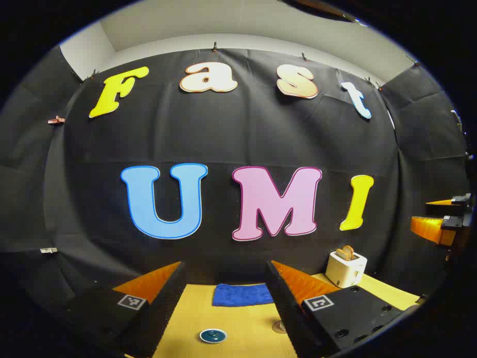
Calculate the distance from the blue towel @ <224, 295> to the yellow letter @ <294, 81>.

44.6 inches

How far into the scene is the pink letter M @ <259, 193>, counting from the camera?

22.6 inches

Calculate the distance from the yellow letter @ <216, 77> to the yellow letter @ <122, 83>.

18.7 inches

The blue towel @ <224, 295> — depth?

22.3 inches

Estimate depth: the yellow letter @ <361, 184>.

21.3 inches

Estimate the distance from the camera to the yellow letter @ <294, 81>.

21.3 inches

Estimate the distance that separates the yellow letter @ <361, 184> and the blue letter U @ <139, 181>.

36.6 inches

